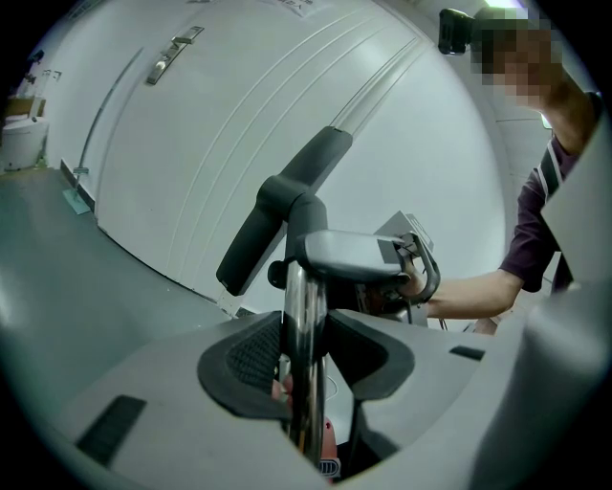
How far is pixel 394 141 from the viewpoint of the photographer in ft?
1.644

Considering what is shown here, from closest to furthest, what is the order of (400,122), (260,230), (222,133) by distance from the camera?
(260,230) < (222,133) < (400,122)

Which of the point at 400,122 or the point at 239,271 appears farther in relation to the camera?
the point at 400,122

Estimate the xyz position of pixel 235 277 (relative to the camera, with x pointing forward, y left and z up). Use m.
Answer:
(0.163, 0.085, -0.040)

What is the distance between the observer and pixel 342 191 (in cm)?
55.7

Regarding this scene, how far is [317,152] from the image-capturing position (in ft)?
0.516

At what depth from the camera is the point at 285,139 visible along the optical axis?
0.449 m

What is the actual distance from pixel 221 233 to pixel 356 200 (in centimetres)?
57.6

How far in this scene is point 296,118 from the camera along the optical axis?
42.4 centimetres

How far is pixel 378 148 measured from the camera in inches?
19.97

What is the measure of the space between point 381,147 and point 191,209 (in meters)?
0.816

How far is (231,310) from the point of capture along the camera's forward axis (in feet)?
2.210

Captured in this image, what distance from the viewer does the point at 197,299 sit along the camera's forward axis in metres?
0.611

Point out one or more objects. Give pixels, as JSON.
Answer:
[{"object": "chrome wand", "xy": [304, 384]}]

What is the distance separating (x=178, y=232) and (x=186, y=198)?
0.153 metres

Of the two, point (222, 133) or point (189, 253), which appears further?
point (189, 253)

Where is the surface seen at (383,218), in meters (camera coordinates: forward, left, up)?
(0.630, -0.368, 0.121)

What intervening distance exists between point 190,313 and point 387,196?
107.2cm
